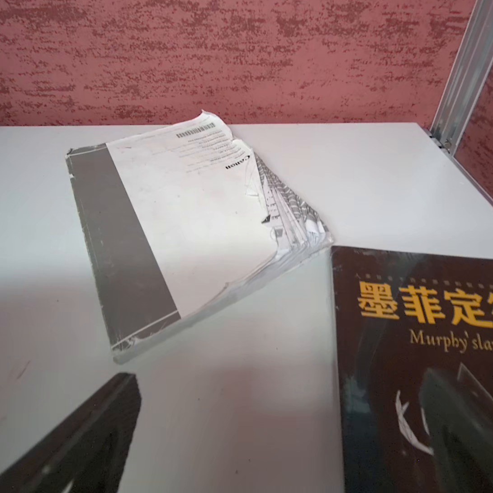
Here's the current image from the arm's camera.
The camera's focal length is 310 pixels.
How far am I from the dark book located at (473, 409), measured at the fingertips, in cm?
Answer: roughly 5 cm
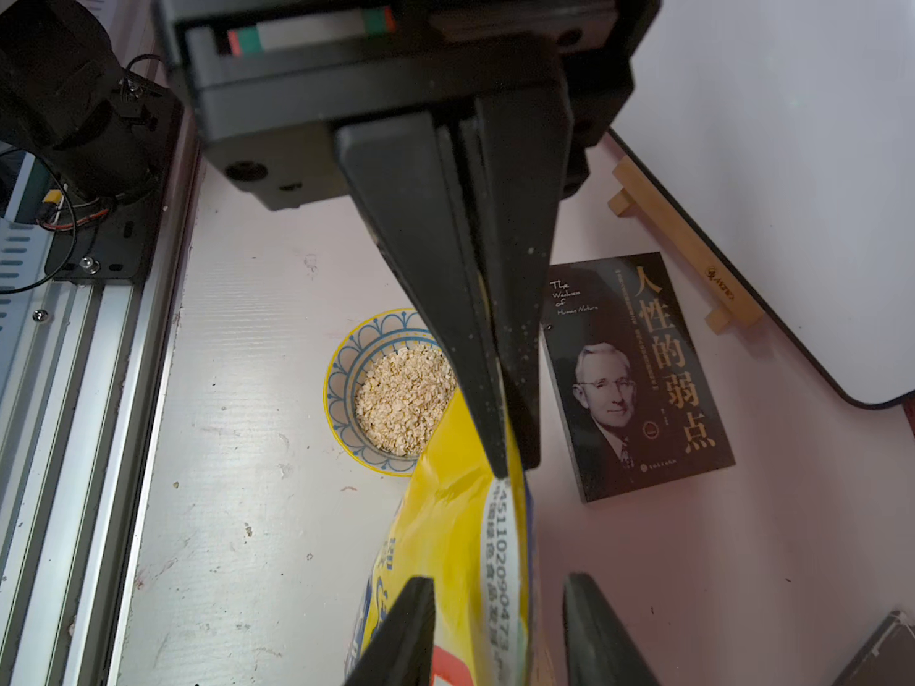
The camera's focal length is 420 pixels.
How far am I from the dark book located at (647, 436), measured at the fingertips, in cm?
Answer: roughly 31 cm
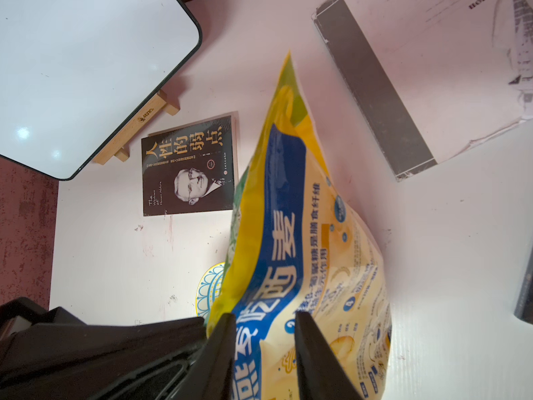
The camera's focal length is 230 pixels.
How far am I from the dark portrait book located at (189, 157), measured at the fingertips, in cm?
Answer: roughly 36 cm
